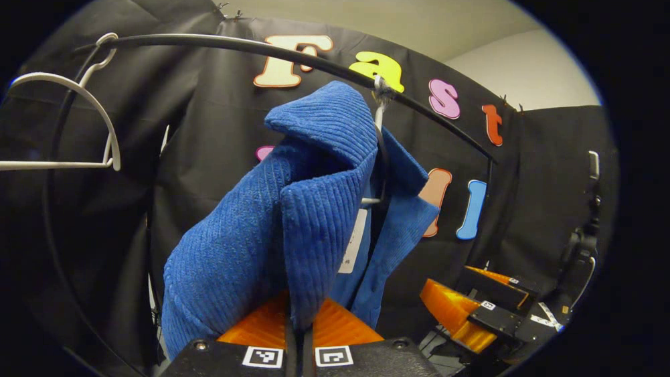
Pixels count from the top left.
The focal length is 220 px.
Measured from the camera, the farther of pixel [438, 67] and pixel [287, 170] is pixel [438, 67].
Measured from the camera, the farther of the jacket near [300, 216] and pixel [229, 173] is pixel [229, 173].
Measured from the camera, the farther of pixel [435, 158] and pixel [266, 341] is pixel [435, 158].
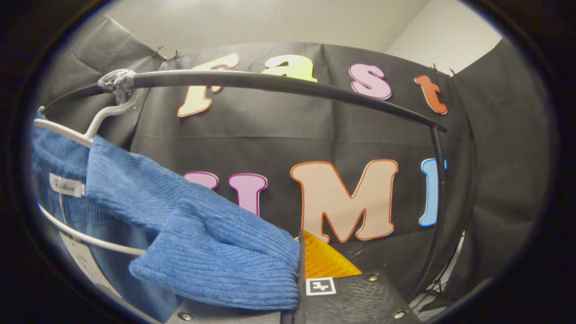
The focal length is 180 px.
Measured from the camera, the farther of the rail near [281, 84] and pixel [414, 79] is pixel [414, 79].
Measured from the camera, the farther of pixel [415, 75] and pixel [360, 122] is pixel [415, 75].
Measured from the camera, the farther of pixel [391, 64] and pixel [341, 221] is pixel [391, 64].
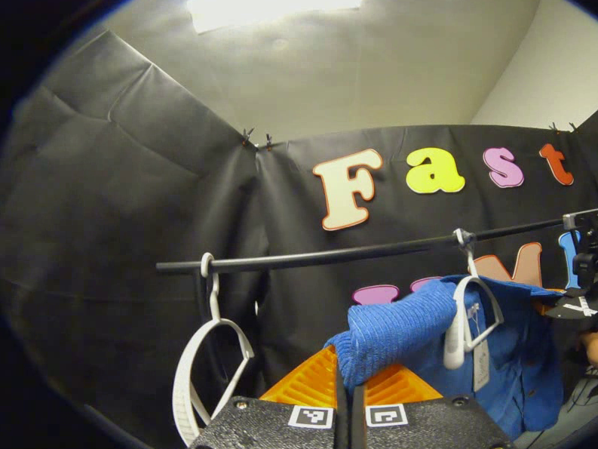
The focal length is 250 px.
Measured from the camera, the farther of the black rail near [335, 256] and pixel [462, 88] is pixel [462, 88].
Measured from the camera, the farther of pixel [405, 275] and pixel [381, 115] is pixel [381, 115].
